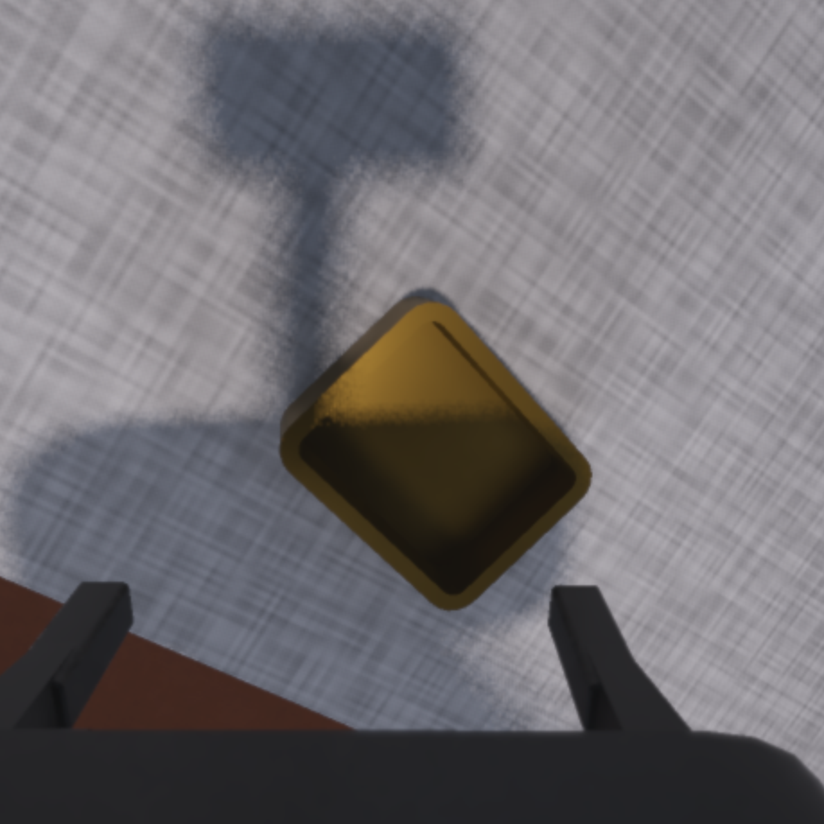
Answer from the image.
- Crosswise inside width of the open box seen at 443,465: 49 mm
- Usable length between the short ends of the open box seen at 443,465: 63 mm
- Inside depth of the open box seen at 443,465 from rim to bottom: 17 mm
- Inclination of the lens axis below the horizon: 72°
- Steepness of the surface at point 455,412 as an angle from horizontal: 0°
